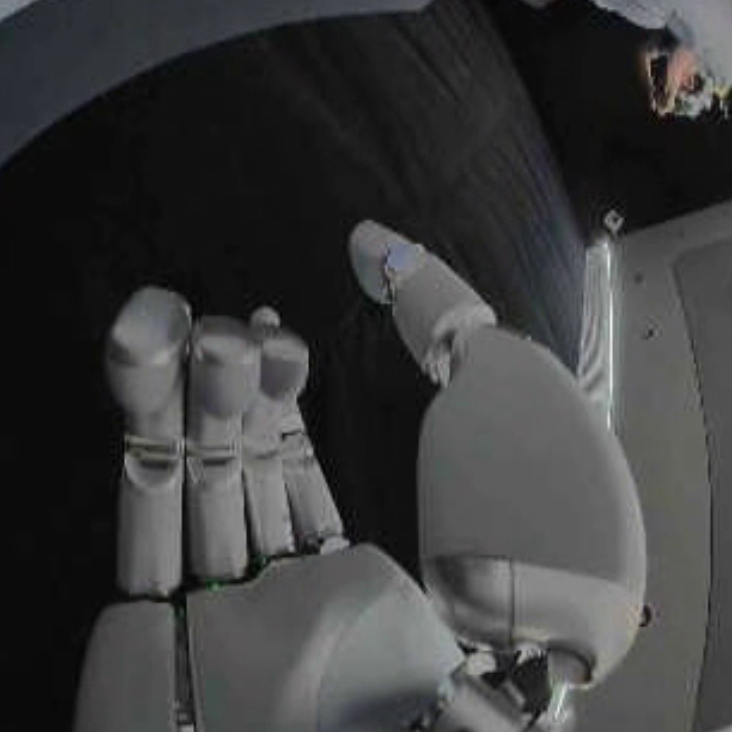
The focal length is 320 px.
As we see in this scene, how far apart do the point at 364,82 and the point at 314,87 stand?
21.5 cm

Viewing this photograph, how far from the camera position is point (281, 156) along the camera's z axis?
2.094 feet

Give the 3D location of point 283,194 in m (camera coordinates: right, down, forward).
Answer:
(-0.174, -0.293, 0.636)

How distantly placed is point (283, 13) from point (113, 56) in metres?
0.237

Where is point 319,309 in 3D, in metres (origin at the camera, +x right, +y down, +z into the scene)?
(-0.098, -0.095, 0.672)

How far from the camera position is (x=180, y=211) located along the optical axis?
1.596ft

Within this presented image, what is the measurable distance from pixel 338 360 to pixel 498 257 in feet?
3.210

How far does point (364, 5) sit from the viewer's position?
432 millimetres

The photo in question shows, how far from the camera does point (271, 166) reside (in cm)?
62.2

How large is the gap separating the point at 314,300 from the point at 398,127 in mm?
605

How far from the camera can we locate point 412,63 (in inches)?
40.82

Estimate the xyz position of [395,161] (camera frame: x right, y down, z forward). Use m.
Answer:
(0.095, -0.496, 0.903)

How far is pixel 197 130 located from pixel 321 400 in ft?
1.651

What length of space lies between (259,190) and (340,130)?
1.012 ft

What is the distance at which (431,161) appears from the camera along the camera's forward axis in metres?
1.036

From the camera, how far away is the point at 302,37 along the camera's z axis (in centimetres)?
69.6

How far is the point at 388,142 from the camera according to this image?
2.920 ft

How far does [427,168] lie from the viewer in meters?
1.012
